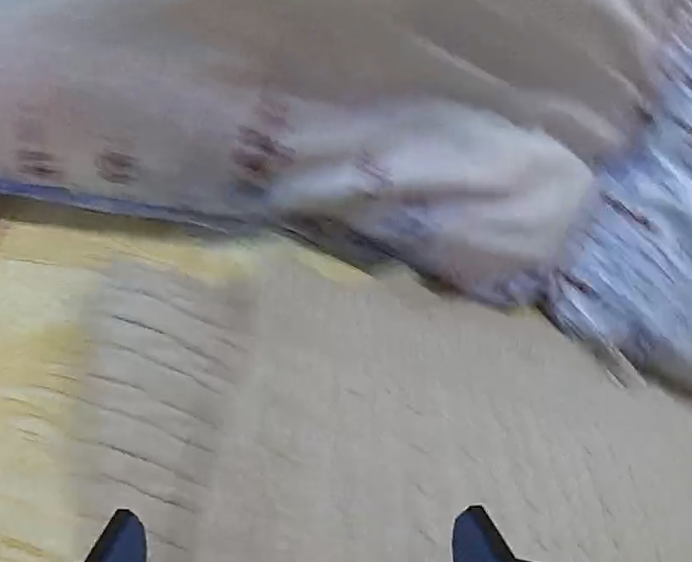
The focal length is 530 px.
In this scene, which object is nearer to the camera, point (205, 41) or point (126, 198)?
point (205, 41)

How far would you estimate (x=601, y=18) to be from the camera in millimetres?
244

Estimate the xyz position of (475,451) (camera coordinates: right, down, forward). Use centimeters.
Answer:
(6.0, 7.5, 22.5)

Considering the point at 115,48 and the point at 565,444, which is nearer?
the point at 115,48

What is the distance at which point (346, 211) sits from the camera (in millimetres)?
273

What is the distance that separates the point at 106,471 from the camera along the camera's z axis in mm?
142

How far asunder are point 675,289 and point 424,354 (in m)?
0.23

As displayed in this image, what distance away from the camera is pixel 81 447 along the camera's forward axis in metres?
0.14

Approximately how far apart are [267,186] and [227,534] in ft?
0.53

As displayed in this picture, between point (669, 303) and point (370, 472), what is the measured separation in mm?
284

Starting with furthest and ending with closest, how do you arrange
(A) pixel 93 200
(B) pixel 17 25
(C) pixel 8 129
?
(A) pixel 93 200 > (C) pixel 8 129 > (B) pixel 17 25

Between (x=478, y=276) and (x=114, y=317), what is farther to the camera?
(x=478, y=276)

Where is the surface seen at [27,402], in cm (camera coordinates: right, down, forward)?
(-10.6, 3.7, 15.0)

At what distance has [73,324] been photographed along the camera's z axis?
183 mm

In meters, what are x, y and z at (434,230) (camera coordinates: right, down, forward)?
(0.047, -0.028, 0.282)

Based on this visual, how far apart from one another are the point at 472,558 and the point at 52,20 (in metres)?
0.22

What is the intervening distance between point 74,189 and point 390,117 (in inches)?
6.08

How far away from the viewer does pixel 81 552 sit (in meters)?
0.12

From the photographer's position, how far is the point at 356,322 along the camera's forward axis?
9.72 inches

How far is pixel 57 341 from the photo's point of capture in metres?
0.17

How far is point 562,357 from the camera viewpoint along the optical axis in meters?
0.33

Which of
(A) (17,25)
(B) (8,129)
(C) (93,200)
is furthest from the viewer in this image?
(C) (93,200)

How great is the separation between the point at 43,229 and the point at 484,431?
22.9 cm
